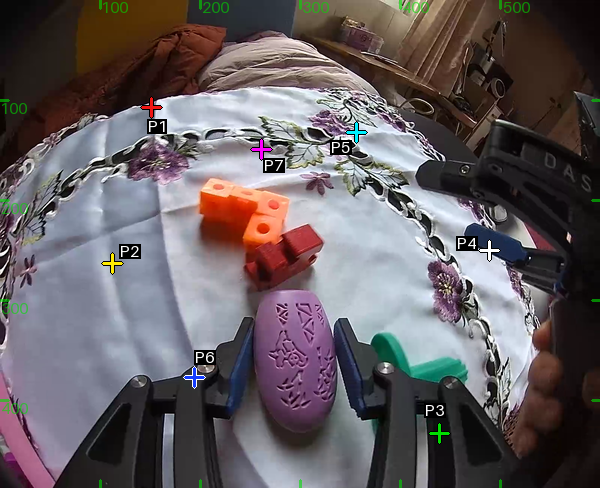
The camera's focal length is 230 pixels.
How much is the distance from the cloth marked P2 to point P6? 10.7 centimetres
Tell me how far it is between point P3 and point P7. 23.4 centimetres
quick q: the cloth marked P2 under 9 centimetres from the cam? no
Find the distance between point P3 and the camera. 4.7 centimetres
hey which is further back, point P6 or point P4 point P4
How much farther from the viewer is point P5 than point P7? 6.0 centimetres
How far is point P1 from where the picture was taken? 19.7 centimetres
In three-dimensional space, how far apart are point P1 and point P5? 26.7 centimetres
